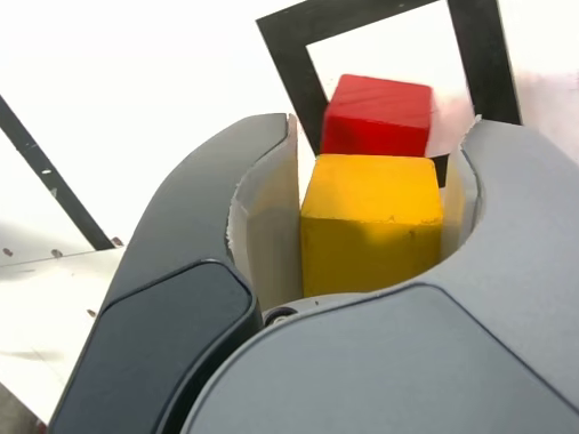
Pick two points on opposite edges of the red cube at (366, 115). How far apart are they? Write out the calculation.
Physical size ≈ 4.1 cm
Opposite edges: (324, 113), (431, 119)
Size in pixels = √((431 − 324)² + (119 − 113)²) = 107 px
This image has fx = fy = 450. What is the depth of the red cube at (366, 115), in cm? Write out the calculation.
Depth = focal length × physical size ÷ size in pixels = 450 × 4.1 ÷ 107 = 17.2 cm
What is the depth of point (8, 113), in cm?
27.0
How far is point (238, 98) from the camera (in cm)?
22.4
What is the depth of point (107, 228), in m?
0.304
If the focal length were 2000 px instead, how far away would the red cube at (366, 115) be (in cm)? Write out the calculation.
Depth = focal length × physical size ÷ size in pixels = 2000 × 4.1 ÷ 107 = 76.6 cm
